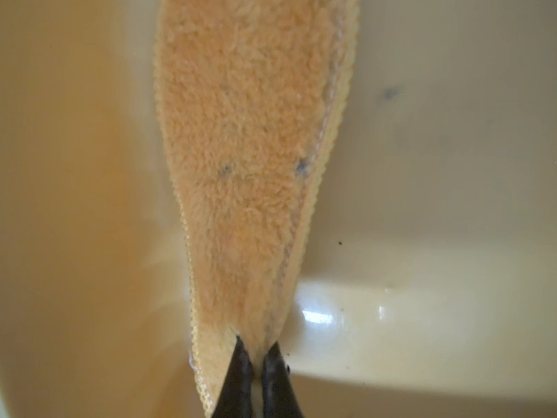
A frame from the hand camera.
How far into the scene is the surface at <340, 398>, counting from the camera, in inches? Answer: 4.8 in
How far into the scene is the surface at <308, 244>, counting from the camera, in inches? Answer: 4.2 in
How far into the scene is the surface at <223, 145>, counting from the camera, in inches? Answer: 3.1 in
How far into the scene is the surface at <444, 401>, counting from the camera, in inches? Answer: 4.7 in
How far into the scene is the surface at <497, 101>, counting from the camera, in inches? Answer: 3.6 in
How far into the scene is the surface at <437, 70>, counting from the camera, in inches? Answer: 3.5 in
